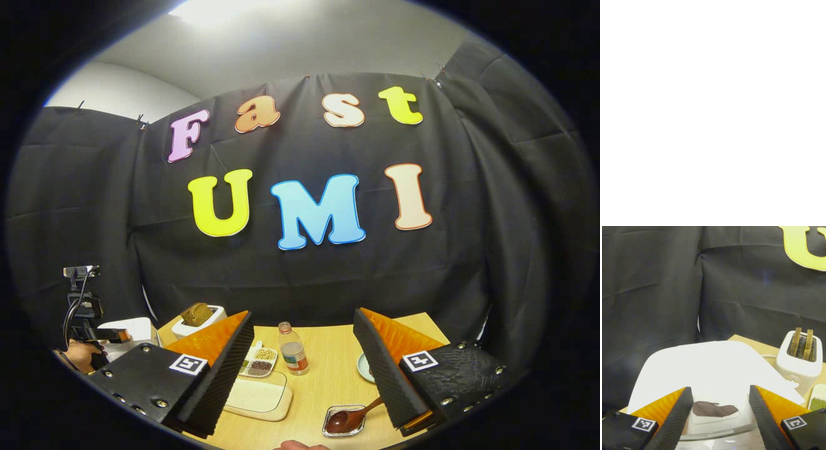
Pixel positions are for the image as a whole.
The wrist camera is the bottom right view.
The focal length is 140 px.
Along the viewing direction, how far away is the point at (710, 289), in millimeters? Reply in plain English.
As far as I can tell, the point at (710, 289) is 808mm from the camera.

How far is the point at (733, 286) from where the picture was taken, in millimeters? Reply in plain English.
The depth of the point at (733, 286) is 711mm.

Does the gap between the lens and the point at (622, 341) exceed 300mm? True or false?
True

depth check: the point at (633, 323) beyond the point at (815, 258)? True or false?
True

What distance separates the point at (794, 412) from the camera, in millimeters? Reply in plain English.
From where the picture was taken, the point at (794, 412) is about 76mm away.

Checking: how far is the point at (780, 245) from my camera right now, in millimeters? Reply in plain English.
From the lens, the point at (780, 245) is about 446mm away.

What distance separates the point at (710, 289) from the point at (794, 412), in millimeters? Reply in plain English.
From the point at (710, 289) to the point at (794, 412) it is 852mm.

